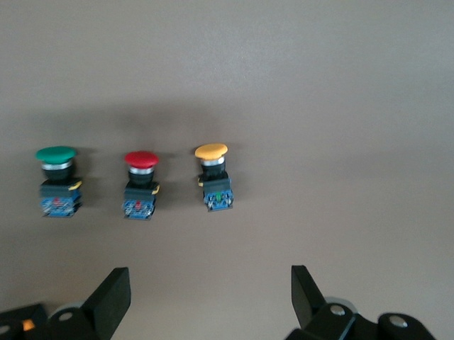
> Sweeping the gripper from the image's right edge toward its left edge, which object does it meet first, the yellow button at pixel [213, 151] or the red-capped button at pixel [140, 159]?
the yellow button
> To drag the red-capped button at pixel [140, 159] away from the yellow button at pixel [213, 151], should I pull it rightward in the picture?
no
